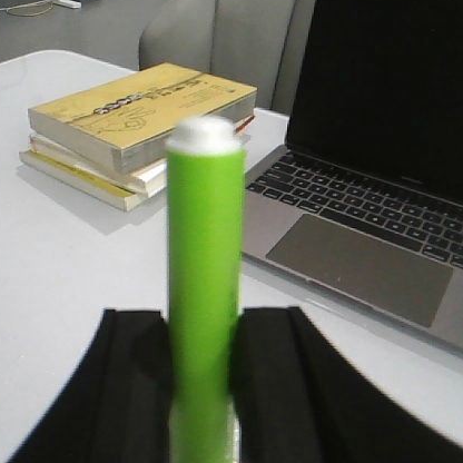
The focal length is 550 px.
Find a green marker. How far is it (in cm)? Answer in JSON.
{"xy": [205, 154], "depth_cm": 9.2}
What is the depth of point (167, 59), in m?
1.01
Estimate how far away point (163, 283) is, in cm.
45.0
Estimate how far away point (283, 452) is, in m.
0.08
